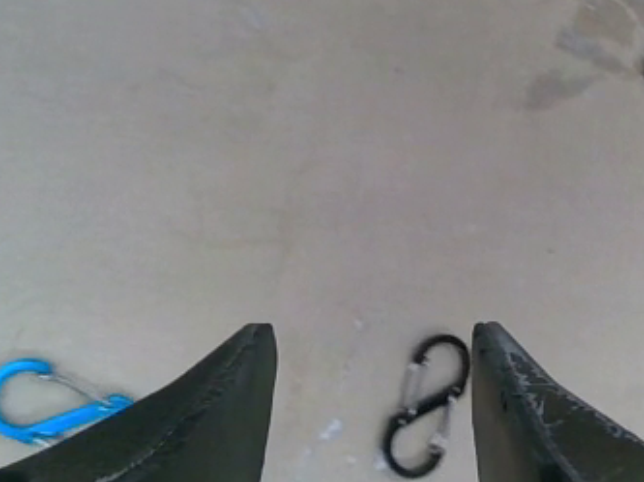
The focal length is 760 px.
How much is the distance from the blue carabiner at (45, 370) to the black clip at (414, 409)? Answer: 119 mm
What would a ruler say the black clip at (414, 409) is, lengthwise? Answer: 52 mm
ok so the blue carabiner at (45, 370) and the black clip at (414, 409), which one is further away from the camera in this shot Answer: The black clip
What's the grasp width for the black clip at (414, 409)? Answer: 20 mm
